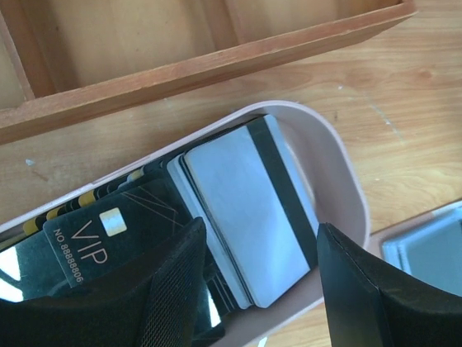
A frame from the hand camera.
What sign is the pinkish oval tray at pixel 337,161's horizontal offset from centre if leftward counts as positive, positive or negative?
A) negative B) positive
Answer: A
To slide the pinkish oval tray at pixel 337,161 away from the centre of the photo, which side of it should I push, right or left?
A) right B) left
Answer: B
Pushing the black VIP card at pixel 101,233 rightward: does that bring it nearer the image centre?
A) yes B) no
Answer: A
